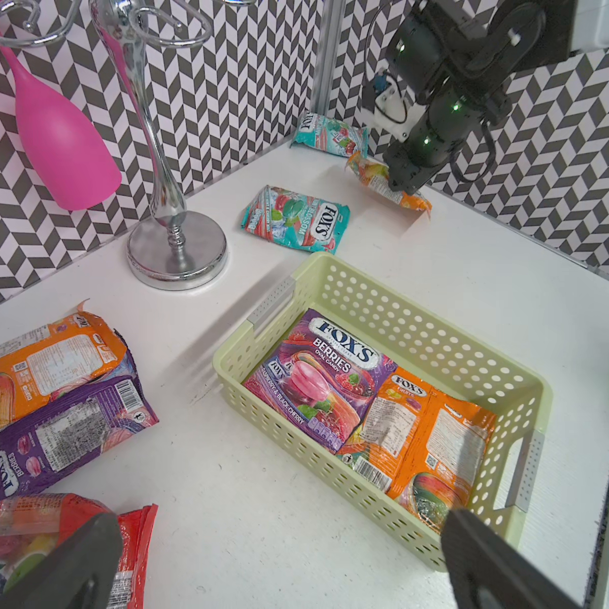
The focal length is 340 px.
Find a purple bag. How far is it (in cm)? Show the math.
Location: (61, 436)
Edges: (43, 406), (79, 467)
Size in the image = √((79 − 43)² + (467 − 406)²) = 71 px
Actual size ≈ 7.3 cm
Distance = focal length × actual size ÷ size in the image = 340 × 7.3 ÷ 71 = 35.0 cm
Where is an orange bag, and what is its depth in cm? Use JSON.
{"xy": [41, 364], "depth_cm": 36.1}
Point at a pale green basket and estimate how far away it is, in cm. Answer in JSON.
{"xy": [430, 347], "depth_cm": 40.5}
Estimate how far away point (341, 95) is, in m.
0.735
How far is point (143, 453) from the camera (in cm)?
36.3
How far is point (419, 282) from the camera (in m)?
0.527
